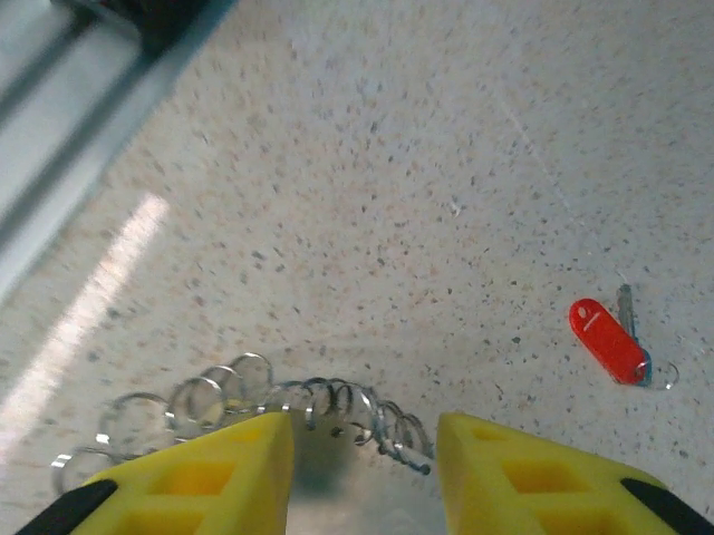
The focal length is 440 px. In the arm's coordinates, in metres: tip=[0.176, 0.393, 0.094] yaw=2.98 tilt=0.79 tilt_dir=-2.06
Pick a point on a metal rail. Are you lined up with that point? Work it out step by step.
Metal rail: at (67, 134)
Spot straight below the gripper: (299, 418)
Offset right in the picture: about -0.097 m
Offset up in the picture: about 0.109 m
Picture right, in the arm's axes = (cos(yaw), sin(yaw)) = (cos(2.98), sin(2.98)) = (-0.987, 0.161)
Picture up, in the arm's axes = (-sin(yaw), cos(yaw)) = (-0.161, -0.987)
Move = offset right * picture right + offset up * picture up = -0.097 * (-0.987, 0.161) + 0.109 * (-0.161, -0.987) = (0.078, -0.123) m
New position = tip + move = (0.176, 0.393) + (0.078, -0.123) = (0.254, 0.270) m
Distance to move = sqrt(0.078^2 + (-0.123)^2) = 0.146 m
Lined up (within 0.02 m)? 0.146 >= 0.02, so no
